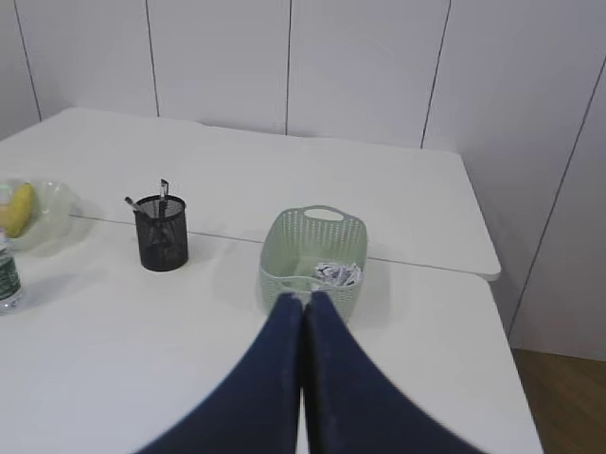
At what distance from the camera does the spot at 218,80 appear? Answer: It's 54 in away.
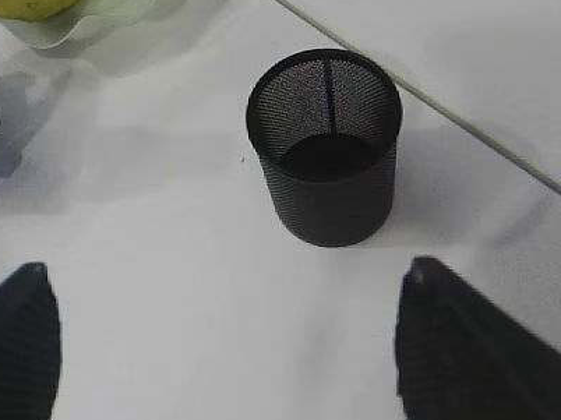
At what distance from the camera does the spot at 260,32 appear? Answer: It's 20 in away.
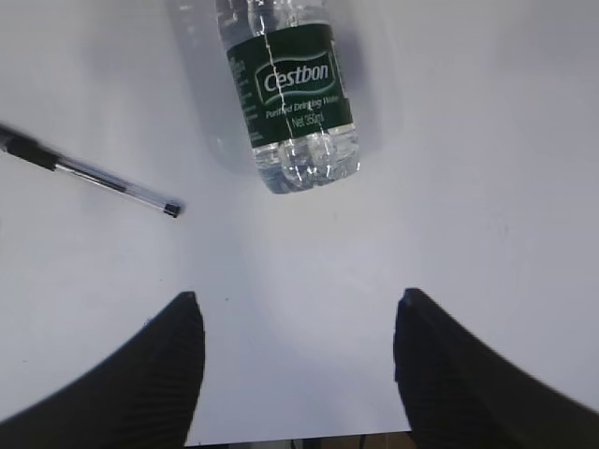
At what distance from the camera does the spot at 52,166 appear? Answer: It's 12 in away.
